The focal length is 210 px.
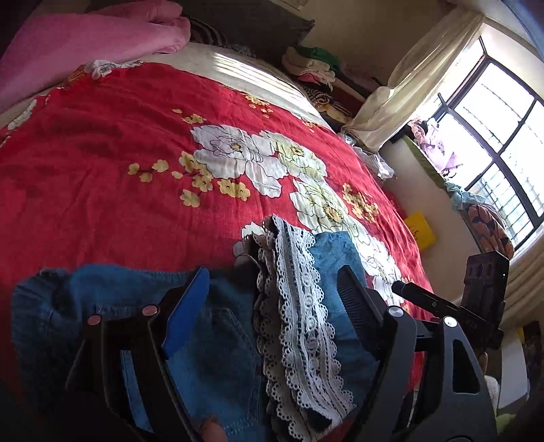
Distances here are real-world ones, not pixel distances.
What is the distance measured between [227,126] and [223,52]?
1.12 m

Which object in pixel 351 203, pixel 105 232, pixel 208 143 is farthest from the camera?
pixel 351 203

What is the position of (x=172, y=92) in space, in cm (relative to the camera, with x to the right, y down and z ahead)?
(-19.8, -25.0, 33.2)

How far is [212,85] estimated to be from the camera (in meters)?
0.46

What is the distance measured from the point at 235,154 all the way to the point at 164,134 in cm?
10.9

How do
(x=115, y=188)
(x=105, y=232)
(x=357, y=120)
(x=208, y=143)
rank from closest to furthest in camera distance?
(x=105, y=232) → (x=115, y=188) → (x=208, y=143) → (x=357, y=120)

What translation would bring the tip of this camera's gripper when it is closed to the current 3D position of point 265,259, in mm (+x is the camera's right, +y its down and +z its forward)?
(-5, 0, 37)

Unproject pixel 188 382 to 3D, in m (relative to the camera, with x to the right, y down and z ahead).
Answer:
(-0.054, 0.107, 0.096)

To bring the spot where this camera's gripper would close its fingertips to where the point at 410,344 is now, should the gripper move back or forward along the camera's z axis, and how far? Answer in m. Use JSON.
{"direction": "back", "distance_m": 0.080}

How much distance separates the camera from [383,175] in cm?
140.2

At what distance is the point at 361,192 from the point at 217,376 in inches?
18.49

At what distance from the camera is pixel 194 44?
0.91 m

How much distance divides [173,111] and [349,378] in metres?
0.45

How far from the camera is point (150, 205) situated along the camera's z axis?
0.601 ft

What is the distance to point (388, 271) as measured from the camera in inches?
13.23

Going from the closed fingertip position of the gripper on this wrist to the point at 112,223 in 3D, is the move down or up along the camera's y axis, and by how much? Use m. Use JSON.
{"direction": "up", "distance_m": 0.028}

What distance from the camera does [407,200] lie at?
4.912 feet

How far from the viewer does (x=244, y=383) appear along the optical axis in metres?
0.12

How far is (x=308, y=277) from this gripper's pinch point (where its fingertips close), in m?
0.06

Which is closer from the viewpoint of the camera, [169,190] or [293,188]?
[169,190]

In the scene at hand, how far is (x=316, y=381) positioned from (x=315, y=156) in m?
0.42

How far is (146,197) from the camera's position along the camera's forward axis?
0.18 metres

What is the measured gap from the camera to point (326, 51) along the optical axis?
52.83 inches

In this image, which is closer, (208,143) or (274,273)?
(274,273)

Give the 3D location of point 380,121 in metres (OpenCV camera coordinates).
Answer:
(0.927, -0.812, 1.475)

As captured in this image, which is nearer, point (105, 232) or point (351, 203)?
point (105, 232)
